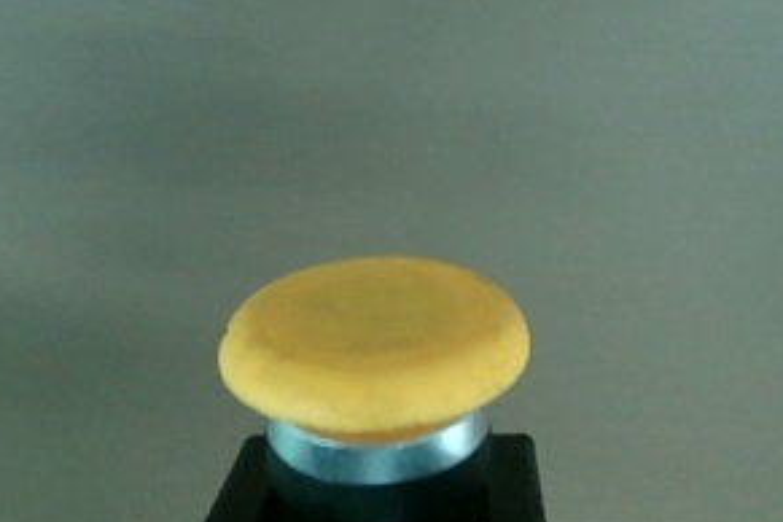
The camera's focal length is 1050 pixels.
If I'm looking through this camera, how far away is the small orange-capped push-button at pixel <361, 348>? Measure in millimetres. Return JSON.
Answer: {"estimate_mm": 139}
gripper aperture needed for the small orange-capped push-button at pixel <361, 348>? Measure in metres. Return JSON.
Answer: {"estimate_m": 0.041}
